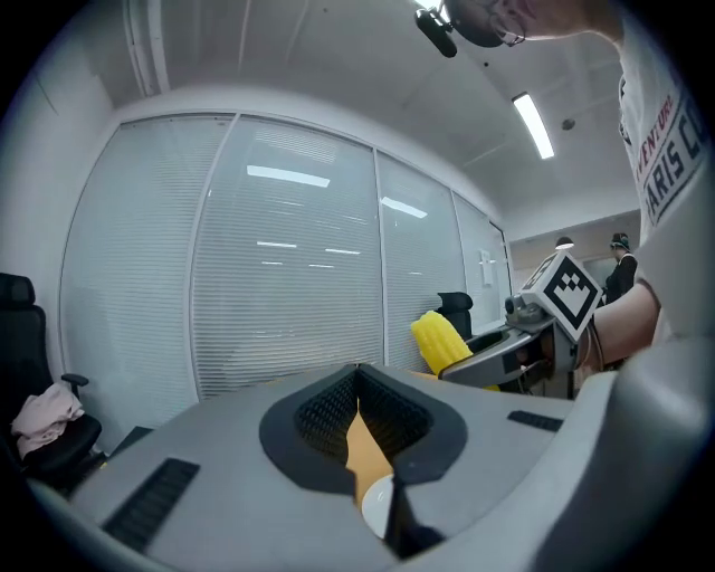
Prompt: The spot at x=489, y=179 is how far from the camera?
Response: 2.498 metres from the camera.

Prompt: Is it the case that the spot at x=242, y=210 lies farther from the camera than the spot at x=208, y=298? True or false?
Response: True.

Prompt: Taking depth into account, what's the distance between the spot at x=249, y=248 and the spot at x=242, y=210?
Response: Approximately 0.217 metres.

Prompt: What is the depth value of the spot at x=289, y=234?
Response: Somewhere near 0.854 metres.

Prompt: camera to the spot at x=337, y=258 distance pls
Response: Depth: 0.968 metres.

